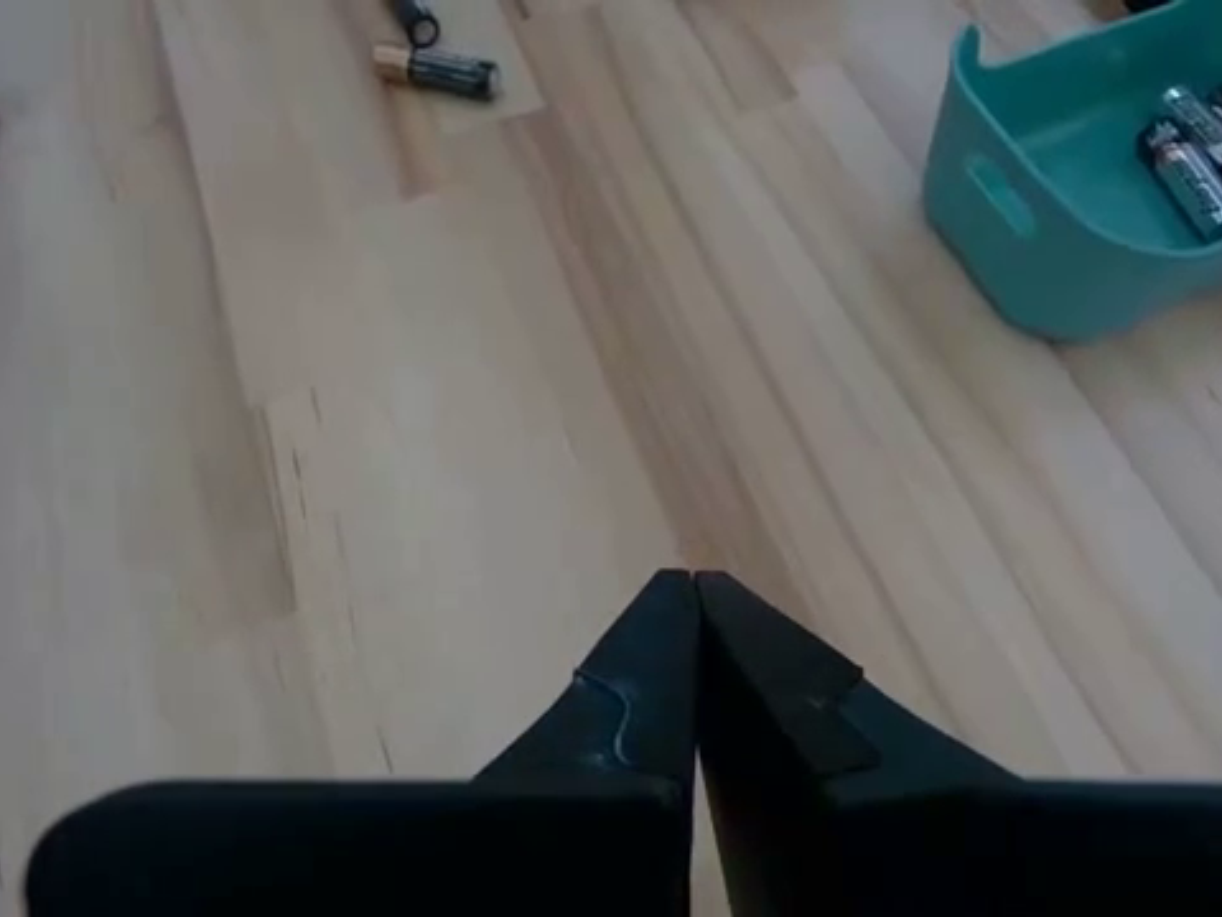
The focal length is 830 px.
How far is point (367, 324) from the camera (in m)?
0.279
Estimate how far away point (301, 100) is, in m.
0.323
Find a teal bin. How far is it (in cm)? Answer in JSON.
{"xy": [1065, 230], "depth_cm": 23.1}
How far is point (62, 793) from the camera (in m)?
0.216
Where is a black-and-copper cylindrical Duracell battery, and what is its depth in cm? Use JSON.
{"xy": [441, 72], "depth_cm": 31.7}
